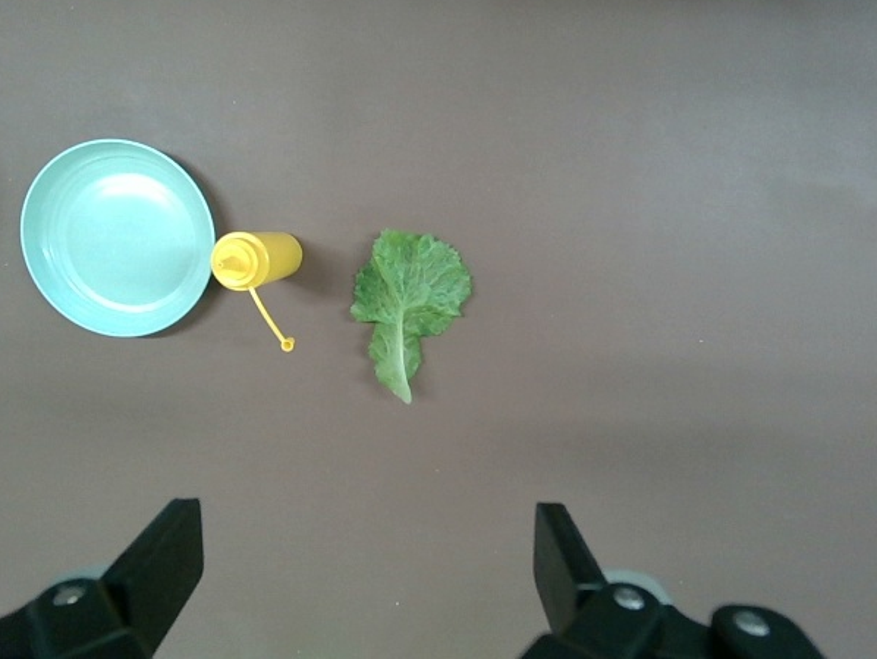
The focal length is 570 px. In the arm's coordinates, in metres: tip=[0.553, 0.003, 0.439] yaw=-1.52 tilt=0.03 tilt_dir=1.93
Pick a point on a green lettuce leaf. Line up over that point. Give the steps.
Green lettuce leaf: at (408, 289)
Going straight down, the gripper lands at: (407, 316)
Error right in the picture ≈ 0.001 m
Error up in the picture ≈ 0.027 m
Picture right, in the arm's axes = (cos(yaw), sin(yaw)) = (cos(-1.52), sin(-1.52)) = (0.051, -0.999)
Picture up, in the arm's axes = (-sin(yaw), cos(yaw)) = (0.999, 0.051)
Move = error right × picture right + error up × picture up = 0.001 × (0.051, -0.999) + 0.027 × (0.999, 0.051) = (0.027, 0.000) m
New position = tip + move = (0.553, 0.003) + (0.027, 0.000) = (0.580, 0.003) m
Distance to move = √(0.027² + 0.000²) = 0.027 m
Lined up before moving (within 0.02 m)? 0.027 ≥ 0.02, so no
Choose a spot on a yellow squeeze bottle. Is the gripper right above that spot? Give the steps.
Yellow squeeze bottle: at (260, 260)
Going straight down, the gripper lands at: (407, 316)
Error right in the picture ≈ -0.113 m
Error up in the picture ≈ 0.064 m
Picture right, in the arm's axes = (cos(yaw), sin(yaw)) = (cos(-1.52), sin(-1.52)) = (0.051, -0.999)
Picture up, in the arm's axes = (-sin(yaw), cos(yaw)) = (0.999, 0.051)
Move = error right × picture right + error up × picture up = -0.113 × (0.051, -0.999) + 0.064 × (0.999, 0.051) = (0.058, 0.116) m
New position = tip + move = (0.553, 0.003) + (0.058, 0.116) = (0.611, 0.119) m
Distance to move = √(0.058² + 0.116²) = 0.130 m
Lined up (within 0.02 m)? 0.130 ≥ 0.02, so no
